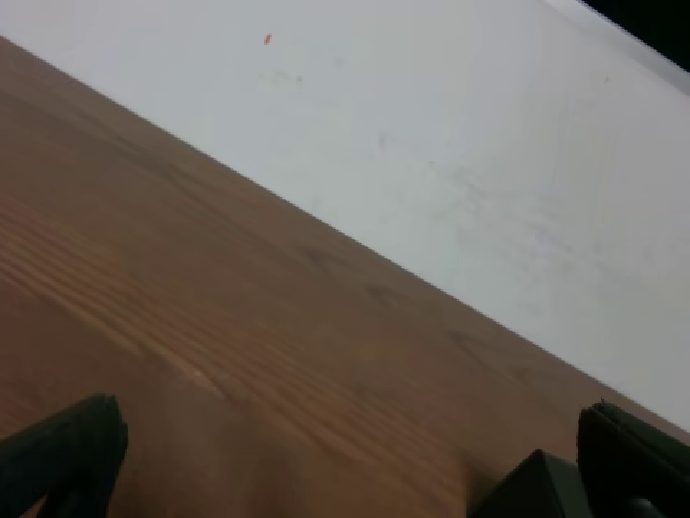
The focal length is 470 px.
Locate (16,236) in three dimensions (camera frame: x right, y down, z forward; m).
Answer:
(-0.237, -0.016, 0.339)

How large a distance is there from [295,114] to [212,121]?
0.109 metres

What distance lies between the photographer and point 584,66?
0.512 meters

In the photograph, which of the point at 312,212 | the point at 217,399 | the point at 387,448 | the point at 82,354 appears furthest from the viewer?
the point at 312,212

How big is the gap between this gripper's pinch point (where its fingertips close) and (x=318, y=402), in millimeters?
272

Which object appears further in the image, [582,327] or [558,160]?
[582,327]

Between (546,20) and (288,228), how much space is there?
0.369 meters

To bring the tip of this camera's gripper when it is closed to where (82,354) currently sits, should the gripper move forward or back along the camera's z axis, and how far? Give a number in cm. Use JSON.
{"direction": "forward", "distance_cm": 19.3}

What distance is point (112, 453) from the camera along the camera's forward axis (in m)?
0.093

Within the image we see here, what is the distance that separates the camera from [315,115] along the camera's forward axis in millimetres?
575

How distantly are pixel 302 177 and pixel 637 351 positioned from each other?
0.527 meters

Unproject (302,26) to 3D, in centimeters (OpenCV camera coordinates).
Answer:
(-4.8, -26.6, 53.5)

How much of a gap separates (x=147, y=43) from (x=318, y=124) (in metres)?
0.228

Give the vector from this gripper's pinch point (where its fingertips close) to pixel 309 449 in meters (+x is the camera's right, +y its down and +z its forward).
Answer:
(-0.025, 0.095, 0.222)

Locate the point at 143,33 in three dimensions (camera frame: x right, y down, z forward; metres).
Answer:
(-0.243, -0.271, 0.564)

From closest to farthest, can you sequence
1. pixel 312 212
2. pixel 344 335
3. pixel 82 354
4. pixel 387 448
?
pixel 82 354 → pixel 387 448 → pixel 344 335 → pixel 312 212

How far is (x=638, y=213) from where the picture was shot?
57.0 cm

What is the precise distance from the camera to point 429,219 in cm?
60.9

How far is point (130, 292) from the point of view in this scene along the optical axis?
35.0 centimetres

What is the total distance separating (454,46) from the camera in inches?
20.55

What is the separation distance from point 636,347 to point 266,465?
0.580 meters

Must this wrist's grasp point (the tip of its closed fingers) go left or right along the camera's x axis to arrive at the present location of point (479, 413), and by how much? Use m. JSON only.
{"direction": "right", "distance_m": 0.130}

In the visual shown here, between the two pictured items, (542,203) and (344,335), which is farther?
(542,203)

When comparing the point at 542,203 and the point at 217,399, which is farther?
the point at 542,203

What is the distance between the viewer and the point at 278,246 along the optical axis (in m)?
0.515

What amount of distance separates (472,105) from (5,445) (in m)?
0.556

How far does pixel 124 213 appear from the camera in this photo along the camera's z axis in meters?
0.424
